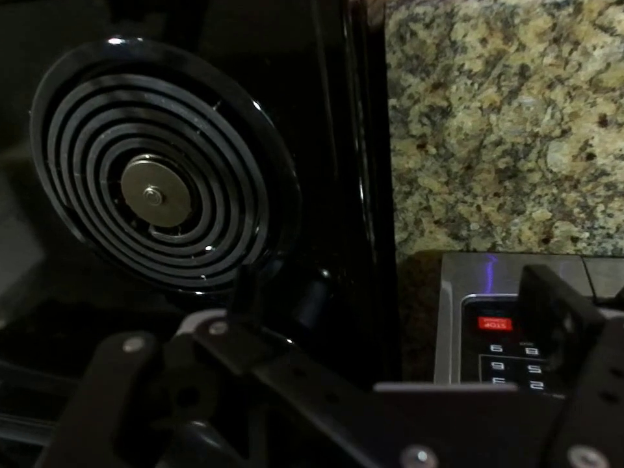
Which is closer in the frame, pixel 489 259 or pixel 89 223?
pixel 489 259

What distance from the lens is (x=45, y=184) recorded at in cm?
40.5

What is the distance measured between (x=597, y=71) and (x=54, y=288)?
1.671 feet

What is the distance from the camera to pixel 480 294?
327 mm

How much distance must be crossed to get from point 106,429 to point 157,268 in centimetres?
34.6

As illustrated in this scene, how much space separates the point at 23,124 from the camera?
37.7 centimetres

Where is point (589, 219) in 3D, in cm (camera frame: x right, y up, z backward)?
(20.8, 1.1, -36.1)

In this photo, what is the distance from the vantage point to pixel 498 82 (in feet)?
1.065

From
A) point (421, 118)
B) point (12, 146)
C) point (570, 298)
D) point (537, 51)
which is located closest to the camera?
point (570, 298)

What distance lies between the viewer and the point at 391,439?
7.2cm

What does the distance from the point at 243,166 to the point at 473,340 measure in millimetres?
188

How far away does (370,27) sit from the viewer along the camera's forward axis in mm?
322

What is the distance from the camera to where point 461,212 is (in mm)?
385

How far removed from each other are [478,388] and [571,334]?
4.9 centimetres

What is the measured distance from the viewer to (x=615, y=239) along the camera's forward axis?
0.364m

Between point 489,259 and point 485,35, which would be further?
point 489,259

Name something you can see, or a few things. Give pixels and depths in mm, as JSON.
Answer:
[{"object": "microwave", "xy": [498, 338], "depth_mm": 295}]

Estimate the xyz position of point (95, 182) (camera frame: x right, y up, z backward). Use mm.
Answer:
(-174, 41, -380)
